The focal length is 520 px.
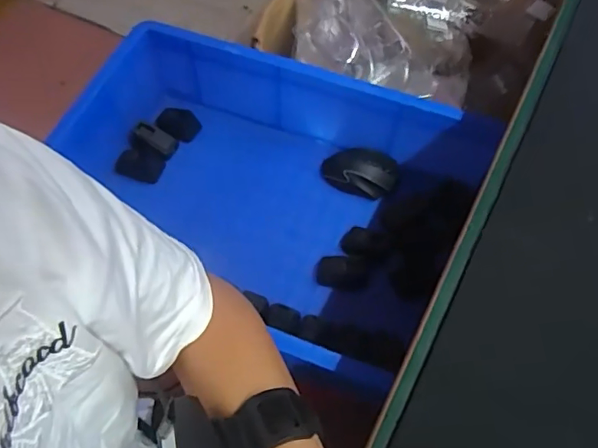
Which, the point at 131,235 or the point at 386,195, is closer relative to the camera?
the point at 131,235

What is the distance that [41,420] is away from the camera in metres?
0.263

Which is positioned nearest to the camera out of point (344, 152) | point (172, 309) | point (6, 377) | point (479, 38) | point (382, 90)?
point (6, 377)

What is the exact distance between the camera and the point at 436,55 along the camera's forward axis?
94.4 cm

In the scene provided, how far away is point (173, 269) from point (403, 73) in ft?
2.318

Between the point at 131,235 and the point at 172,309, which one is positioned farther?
the point at 172,309

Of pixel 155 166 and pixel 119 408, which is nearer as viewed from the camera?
pixel 119 408

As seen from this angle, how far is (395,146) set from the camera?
0.774 metres

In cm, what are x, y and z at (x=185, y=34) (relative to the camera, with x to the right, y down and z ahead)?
(-16.9, -28.2, 76.9)

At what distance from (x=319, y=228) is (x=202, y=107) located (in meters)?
0.295

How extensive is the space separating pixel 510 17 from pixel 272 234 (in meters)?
0.593

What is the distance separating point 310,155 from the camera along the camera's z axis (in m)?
0.827

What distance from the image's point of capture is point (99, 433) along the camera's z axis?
0.325 metres

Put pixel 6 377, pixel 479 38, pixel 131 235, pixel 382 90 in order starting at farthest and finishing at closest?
pixel 479 38 > pixel 382 90 > pixel 131 235 > pixel 6 377

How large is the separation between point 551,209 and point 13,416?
437 mm

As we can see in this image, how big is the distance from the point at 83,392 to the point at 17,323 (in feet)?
0.261

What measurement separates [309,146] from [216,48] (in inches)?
8.09

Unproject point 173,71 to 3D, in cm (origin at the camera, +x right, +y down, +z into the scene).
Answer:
(-20.4, -24.8, 84.3)

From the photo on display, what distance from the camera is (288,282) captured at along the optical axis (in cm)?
72.7

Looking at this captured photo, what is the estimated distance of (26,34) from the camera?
5.810 feet

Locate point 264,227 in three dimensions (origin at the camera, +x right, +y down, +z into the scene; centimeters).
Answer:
(-5.3, 0.5, 78.6)

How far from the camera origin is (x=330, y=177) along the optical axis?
0.798 m

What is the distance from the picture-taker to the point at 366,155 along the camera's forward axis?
777mm
